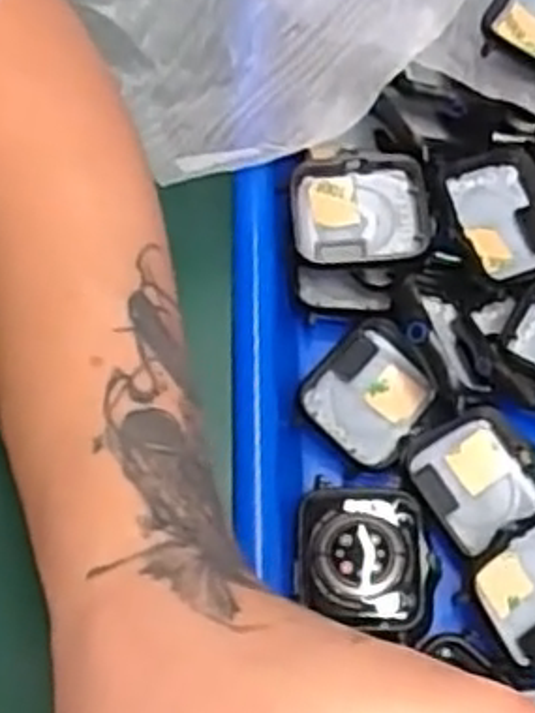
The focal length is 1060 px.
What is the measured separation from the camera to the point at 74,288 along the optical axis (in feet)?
0.800

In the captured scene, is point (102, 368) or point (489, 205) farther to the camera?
point (489, 205)

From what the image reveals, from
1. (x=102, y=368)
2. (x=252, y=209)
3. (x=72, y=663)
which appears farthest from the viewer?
(x=252, y=209)

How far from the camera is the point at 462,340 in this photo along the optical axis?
33.7 centimetres

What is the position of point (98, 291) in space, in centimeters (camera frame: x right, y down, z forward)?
(-3.9, -1.5, 24.3)

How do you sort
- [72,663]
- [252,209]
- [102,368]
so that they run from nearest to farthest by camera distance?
[72,663] < [102,368] < [252,209]

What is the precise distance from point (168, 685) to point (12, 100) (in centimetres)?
17.3

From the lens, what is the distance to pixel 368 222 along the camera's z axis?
344mm

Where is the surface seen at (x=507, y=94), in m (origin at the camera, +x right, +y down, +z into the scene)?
(0.076, -0.084, 0.345)

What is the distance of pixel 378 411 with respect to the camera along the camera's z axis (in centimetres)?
33.7

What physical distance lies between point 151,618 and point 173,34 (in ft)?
0.830

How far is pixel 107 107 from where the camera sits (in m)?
0.289

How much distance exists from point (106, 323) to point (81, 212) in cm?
4.1

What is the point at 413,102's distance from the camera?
0.356m

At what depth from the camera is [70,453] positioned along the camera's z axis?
0.216 m

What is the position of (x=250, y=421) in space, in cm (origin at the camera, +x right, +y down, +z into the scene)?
(-0.6, 2.0, 32.8)

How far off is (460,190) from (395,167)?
0.89 inches

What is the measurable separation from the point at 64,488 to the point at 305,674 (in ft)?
0.224

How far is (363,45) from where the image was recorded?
336mm

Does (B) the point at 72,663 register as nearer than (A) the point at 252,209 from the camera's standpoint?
Yes

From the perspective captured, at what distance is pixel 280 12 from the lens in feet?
1.183
